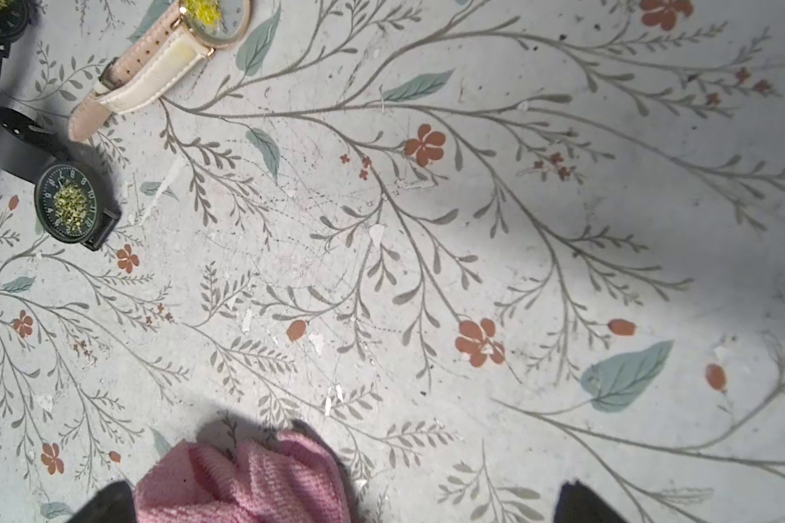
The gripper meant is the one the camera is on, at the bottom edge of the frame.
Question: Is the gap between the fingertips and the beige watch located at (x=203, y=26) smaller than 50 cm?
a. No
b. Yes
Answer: b.

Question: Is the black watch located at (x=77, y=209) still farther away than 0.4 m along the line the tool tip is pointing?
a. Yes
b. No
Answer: b.

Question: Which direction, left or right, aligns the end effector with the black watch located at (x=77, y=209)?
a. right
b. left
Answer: b.

